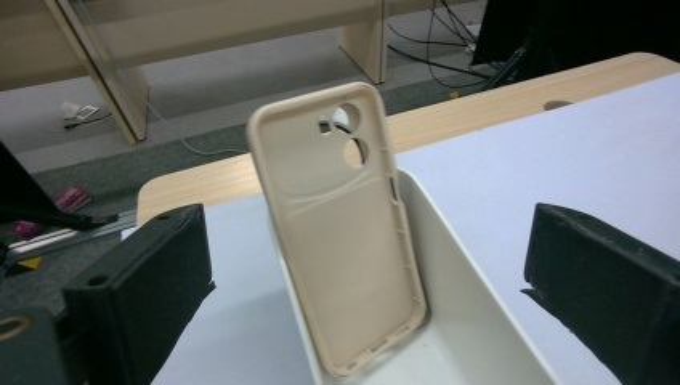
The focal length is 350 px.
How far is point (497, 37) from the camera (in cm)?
141.0
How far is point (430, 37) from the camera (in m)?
2.053
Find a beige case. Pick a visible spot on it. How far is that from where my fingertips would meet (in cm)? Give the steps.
Where the fingertips would meet: pixel (369, 215), depth ~ 11.4 cm
Beige case: pixel (319, 143), depth ~ 19.6 cm
Forward = object depth - fingertip depth = 19.6 - 11.4 = 8.2 cm
Right of the fingertips ~ -2.1 cm
Down from the fingertips ~ -3.5 cm
Distance = sqrt(forward**2 + right**2 + down**2) = sqrt(8.2**2 + (-2.1)**2 + (-3.5)**2) = 9.2 cm
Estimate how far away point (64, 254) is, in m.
1.167
